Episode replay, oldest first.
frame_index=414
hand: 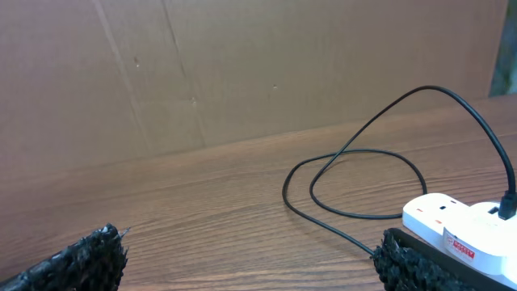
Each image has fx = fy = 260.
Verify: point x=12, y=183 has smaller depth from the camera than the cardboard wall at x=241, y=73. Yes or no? No.
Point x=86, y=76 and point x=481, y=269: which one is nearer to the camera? Point x=481, y=269.
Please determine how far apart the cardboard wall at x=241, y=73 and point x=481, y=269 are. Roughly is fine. About 50 centimetres.
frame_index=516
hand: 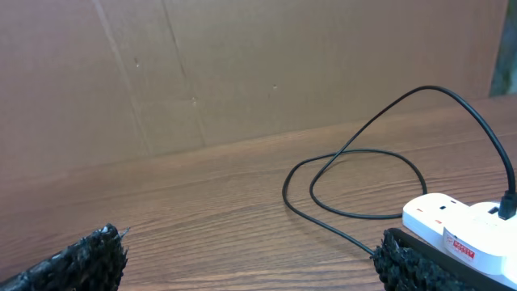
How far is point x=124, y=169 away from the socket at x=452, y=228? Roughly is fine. About 64 centimetres.
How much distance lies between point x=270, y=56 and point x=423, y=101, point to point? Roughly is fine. About 37 centimetres.
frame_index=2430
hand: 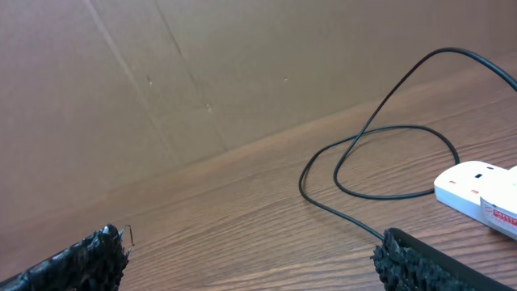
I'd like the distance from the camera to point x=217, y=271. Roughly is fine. About 34 centimetres.
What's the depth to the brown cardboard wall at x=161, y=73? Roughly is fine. About 59 centimetres.
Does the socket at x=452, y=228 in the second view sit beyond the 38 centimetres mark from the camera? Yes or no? No.
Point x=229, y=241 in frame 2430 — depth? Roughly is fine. About 37 centimetres.
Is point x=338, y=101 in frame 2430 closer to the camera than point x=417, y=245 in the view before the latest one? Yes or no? No.
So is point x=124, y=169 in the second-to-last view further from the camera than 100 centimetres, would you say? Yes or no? No.
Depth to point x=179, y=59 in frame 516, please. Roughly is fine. About 58 centimetres.
